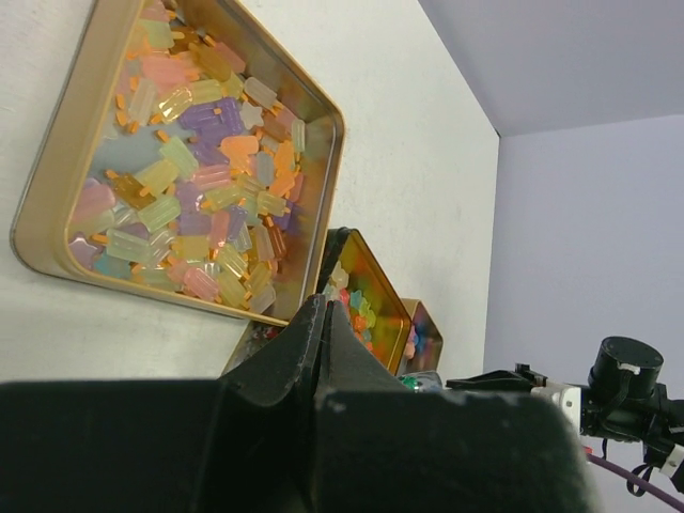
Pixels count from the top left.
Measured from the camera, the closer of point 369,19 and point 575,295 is point 369,19.
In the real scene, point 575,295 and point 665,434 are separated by 19.2 in, point to point.
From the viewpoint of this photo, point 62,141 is 8.2 in away.
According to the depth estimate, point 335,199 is 17.3 in from the camera.
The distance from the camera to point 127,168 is 9.8 in.
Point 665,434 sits 17.3 in from the camera.
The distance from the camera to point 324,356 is 3.6 in.
